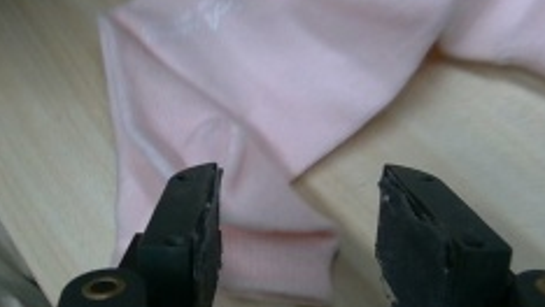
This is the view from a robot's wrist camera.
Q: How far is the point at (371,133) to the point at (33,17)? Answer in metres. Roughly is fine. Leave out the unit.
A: 0.13
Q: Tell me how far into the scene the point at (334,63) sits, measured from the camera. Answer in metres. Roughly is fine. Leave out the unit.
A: 0.15
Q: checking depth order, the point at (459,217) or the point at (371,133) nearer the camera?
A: point at (459,217)
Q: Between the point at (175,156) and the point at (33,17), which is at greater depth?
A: point at (33,17)
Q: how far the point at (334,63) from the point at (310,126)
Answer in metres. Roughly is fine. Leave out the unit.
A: 0.02
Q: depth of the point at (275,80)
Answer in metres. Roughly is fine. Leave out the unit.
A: 0.15
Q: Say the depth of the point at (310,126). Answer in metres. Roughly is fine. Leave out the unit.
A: 0.14
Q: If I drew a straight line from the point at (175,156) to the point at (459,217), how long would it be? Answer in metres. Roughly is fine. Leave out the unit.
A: 0.09
